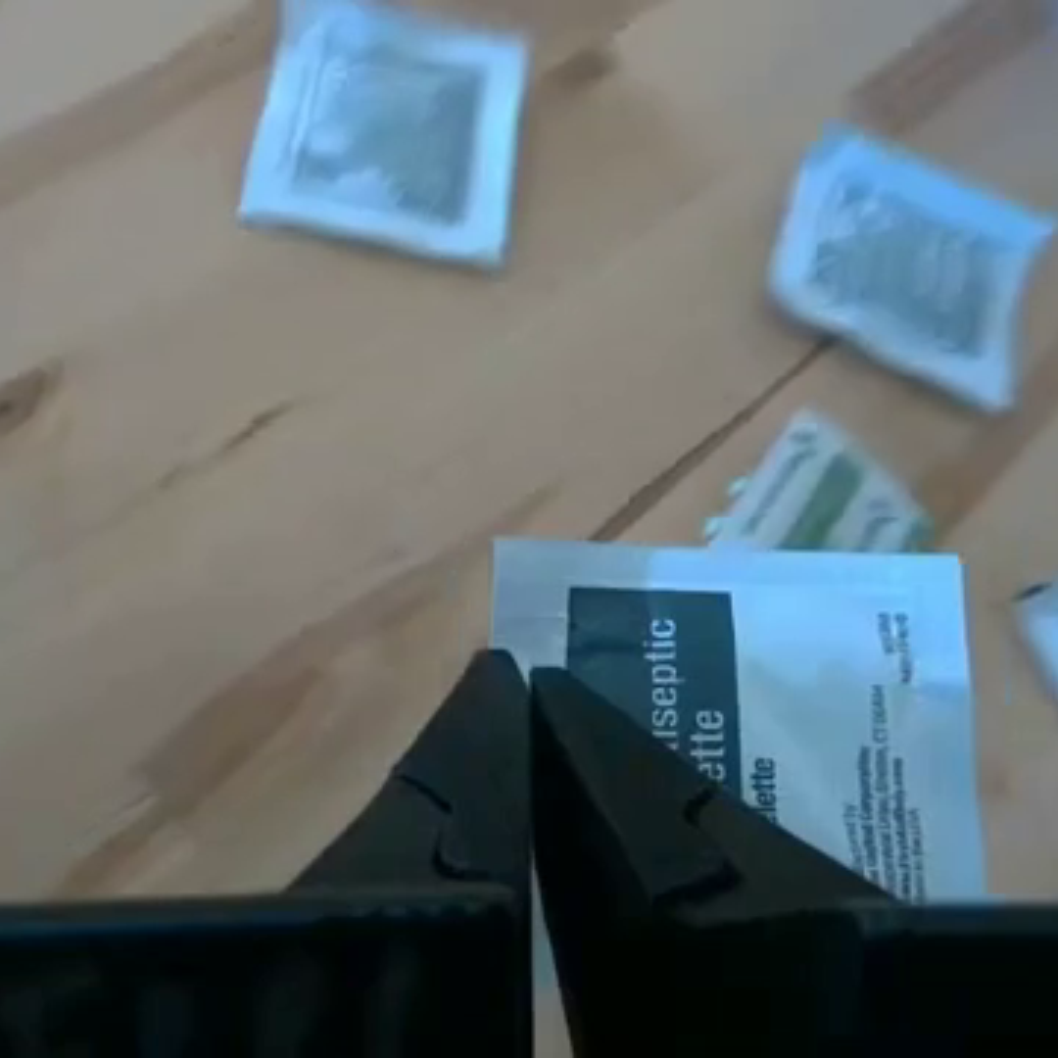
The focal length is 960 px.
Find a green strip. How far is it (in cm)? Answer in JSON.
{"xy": [836, 489], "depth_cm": 18.5}
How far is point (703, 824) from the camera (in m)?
0.068
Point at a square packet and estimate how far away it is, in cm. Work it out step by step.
Pixel: (906, 251)
Edge pixels: (789, 209), (1019, 315)
Size in the image = sqrt((1019 - 789)^2 + (315 - 209)^2) = 253 px
True size ≈ 5.7 cm
Distance = focal length * true size / size in the image = 960 * 5.7 / 253 = 21.6 cm
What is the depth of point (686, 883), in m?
0.061
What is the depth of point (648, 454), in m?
0.180
